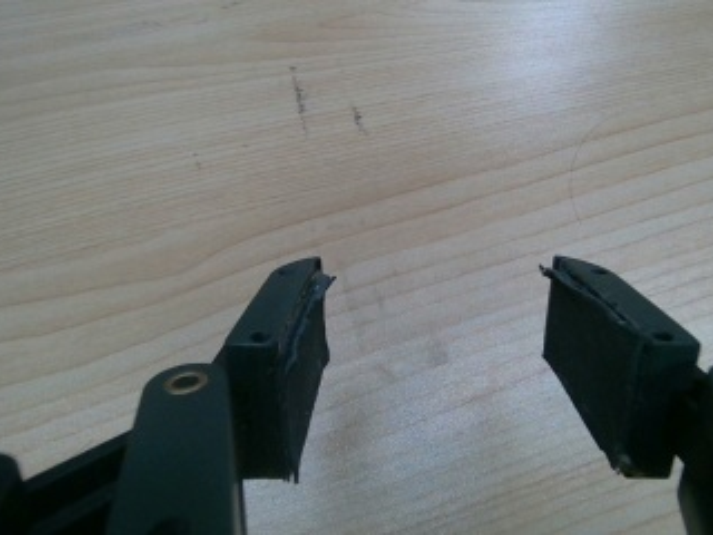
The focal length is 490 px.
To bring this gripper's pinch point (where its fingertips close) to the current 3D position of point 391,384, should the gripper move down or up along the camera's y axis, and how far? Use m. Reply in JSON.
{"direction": "down", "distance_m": 0.026}

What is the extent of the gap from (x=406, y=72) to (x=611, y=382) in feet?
0.537

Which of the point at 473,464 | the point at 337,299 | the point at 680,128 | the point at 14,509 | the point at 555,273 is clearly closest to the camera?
the point at 14,509

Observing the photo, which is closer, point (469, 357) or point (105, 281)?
point (469, 357)

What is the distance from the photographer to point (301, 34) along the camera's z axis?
0.723 feet

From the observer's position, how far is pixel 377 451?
13.0cm

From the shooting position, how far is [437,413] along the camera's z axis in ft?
0.438

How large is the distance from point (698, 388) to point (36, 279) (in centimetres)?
18.5

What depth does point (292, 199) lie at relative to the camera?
174 mm

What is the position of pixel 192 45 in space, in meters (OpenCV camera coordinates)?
(-0.073, -0.100, 0.221)

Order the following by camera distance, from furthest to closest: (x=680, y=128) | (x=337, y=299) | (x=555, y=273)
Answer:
1. (x=680, y=128)
2. (x=337, y=299)
3. (x=555, y=273)

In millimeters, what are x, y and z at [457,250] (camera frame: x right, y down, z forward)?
(34, -6, 159)

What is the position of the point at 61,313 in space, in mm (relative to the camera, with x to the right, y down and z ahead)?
(-94, 15, 160)

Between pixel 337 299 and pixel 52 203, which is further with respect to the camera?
pixel 52 203

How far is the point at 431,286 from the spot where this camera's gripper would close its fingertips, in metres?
0.041

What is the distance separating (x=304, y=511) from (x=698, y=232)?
0.151m

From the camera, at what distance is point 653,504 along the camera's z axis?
0.384 ft

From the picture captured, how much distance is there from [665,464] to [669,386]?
1.4 centimetres

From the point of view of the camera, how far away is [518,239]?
0.159 metres

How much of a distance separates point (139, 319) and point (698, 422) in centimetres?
14.8

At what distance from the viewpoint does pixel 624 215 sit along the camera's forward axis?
0.160m

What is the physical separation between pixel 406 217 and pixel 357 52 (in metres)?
0.090

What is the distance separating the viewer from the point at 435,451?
0.421 ft

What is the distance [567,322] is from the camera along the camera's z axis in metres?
0.091

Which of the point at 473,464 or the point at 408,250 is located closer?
the point at 473,464

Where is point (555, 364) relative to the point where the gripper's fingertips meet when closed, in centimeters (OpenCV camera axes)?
(2.5, 1.3, -1.4)

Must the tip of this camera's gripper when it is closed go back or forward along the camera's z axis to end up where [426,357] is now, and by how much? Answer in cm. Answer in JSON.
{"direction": "forward", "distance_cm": 2.9}
